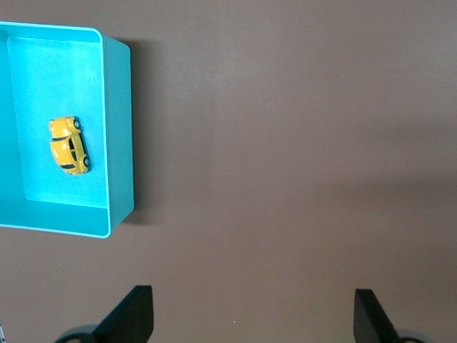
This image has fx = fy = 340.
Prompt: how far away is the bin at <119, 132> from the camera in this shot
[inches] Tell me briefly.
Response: The bin at <119, 132> has a depth from the camera of 22.1 in.

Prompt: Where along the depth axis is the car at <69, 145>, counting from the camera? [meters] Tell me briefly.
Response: The car at <69, 145> has a depth from the camera of 0.594 m.

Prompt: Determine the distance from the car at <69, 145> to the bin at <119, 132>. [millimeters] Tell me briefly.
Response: Straight-line distance, the car at <69, 145> to the bin at <119, 132>: 110 mm.

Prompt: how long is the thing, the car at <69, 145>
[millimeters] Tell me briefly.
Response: End to end, the car at <69, 145> spans about 101 mm.

